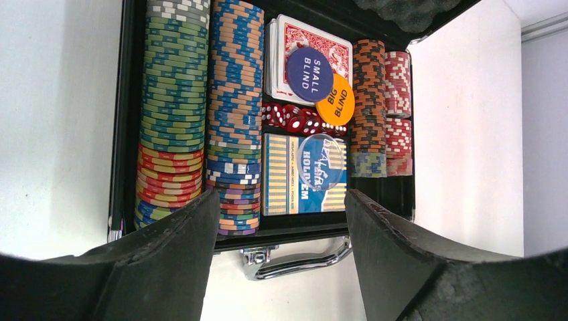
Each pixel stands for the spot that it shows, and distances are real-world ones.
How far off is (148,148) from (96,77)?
6.6 centimetres

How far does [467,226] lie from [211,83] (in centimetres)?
47.2

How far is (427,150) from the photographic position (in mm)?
413

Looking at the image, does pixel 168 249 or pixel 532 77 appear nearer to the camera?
pixel 168 249

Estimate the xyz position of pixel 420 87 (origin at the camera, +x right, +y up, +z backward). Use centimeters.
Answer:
(19.4, 10.7, -41.3)

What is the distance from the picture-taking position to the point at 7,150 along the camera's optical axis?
16.1 centimetres

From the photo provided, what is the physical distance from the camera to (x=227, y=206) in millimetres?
190

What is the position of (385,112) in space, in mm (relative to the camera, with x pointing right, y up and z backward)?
(100, 49, -288)

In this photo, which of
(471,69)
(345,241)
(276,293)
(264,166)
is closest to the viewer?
(264,166)

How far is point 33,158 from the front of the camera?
0.167m

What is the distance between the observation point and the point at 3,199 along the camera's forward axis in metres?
0.159

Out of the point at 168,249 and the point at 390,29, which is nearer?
the point at 168,249

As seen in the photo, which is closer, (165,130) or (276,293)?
(165,130)

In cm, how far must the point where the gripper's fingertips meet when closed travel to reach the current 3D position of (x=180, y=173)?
6.8

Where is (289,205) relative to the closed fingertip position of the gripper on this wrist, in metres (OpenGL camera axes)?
(0.004, -0.019, -0.088)

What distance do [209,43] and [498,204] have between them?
60.3cm

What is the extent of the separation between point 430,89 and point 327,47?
240mm

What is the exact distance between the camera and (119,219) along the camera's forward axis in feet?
0.536

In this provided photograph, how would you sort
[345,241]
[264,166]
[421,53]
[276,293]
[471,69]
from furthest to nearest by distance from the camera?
[471,69] > [421,53] > [345,241] > [276,293] > [264,166]

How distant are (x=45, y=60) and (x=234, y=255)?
0.185 meters

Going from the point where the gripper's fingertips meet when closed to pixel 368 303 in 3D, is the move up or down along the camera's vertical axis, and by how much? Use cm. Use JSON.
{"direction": "down", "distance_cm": 3.8}

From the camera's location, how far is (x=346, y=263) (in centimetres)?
30.9

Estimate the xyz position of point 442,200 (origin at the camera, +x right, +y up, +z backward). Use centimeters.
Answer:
(23.6, -5.8, -43.0)

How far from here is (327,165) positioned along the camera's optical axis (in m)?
0.260

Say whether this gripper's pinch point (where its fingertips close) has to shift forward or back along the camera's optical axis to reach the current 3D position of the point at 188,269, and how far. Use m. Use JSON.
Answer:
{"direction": "back", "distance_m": 0.048}

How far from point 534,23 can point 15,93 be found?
0.951m

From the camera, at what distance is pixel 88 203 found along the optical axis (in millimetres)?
182
